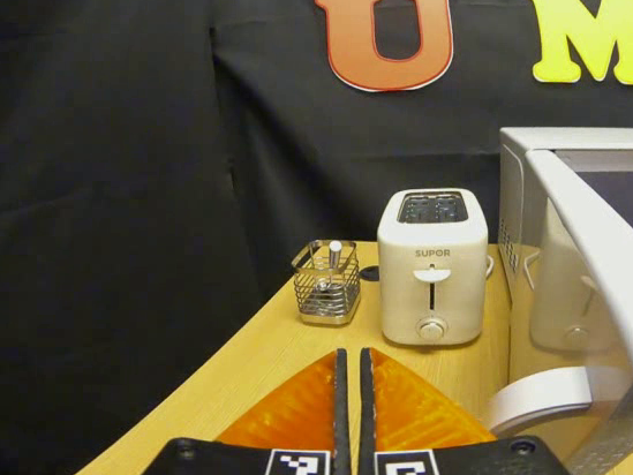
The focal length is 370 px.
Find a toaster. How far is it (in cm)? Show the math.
Location: (432, 223)
Endpoints: (379, 269), (487, 264)
Apparent size = √((487 − 379)² + (269 − 264)²) = 108 px
Real size ≈ 11.3 cm
Depth = focal length × real size ÷ apparent size = 370 × 11.3 ÷ 108 = 38.7 cm
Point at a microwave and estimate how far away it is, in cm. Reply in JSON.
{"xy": [612, 255], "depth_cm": 13.5}
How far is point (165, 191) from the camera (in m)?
0.666
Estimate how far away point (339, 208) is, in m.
0.805
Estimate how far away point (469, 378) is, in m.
0.335
